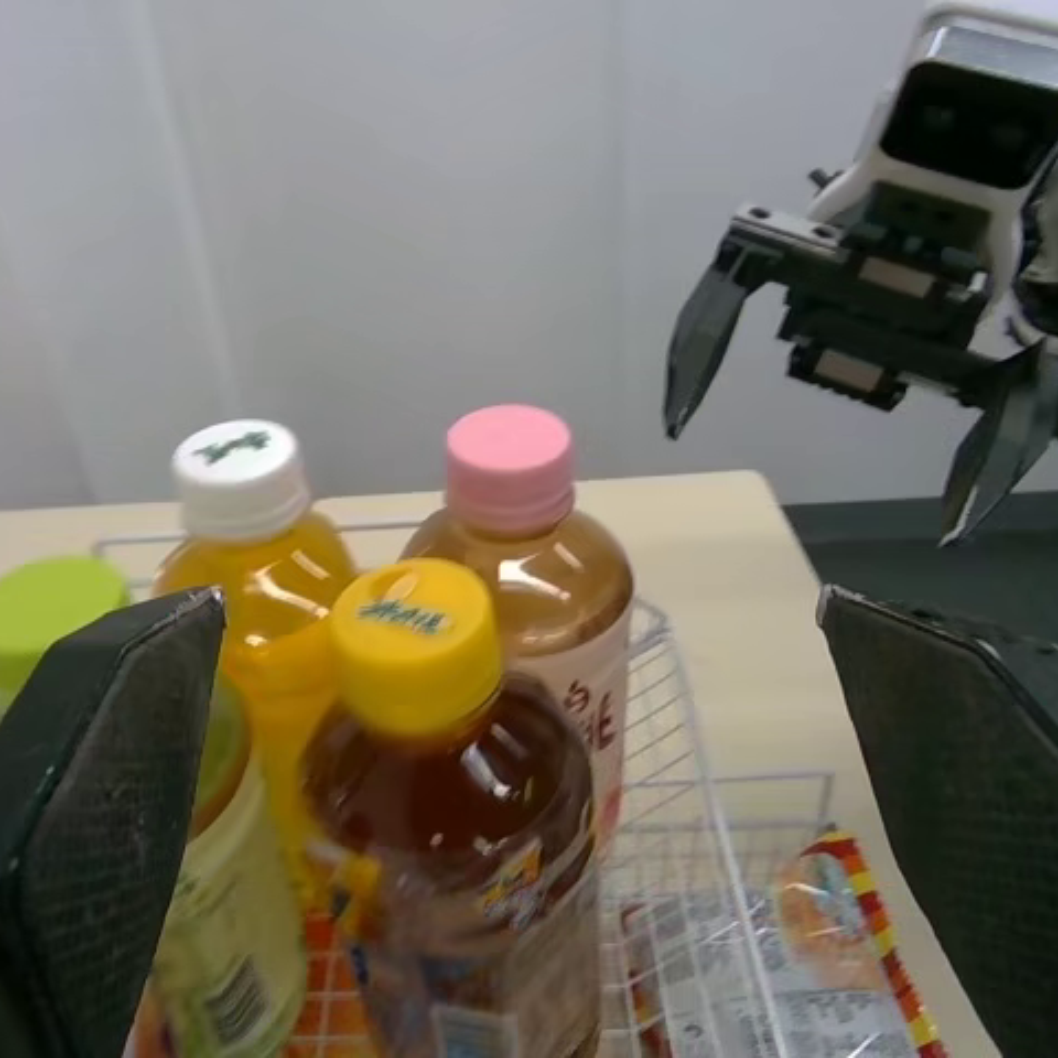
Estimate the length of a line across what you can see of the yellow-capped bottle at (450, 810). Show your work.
True span ≈ 5.5 cm
Endpoints: (316, 818), (591, 803)
Apparent span = √((591 - 316)² + (818 - 803)²) = 275 px
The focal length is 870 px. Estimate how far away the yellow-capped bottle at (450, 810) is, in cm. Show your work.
Depth = focal length × true span / apparent span = 870 × 5.5 / 275 = 17.4 cm
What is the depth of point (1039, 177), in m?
0.206
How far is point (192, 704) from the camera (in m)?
0.089
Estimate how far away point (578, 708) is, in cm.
23.5
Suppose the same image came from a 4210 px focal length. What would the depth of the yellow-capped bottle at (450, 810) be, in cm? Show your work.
Depth = focal length × true span / apparent span = 4210 × 5.5 / 275 = 84.2 cm
